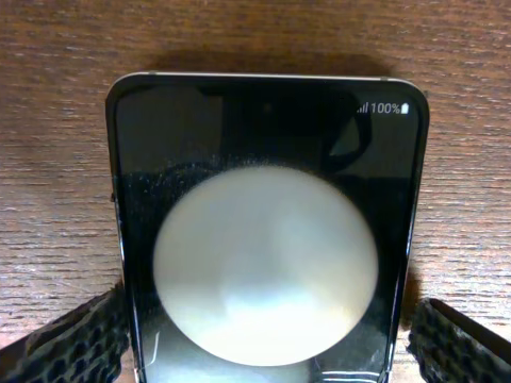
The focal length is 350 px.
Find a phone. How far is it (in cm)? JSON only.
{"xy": [200, 126], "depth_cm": 7.6}
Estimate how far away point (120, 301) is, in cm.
9.0
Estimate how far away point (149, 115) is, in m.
0.07
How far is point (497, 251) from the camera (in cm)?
9.5
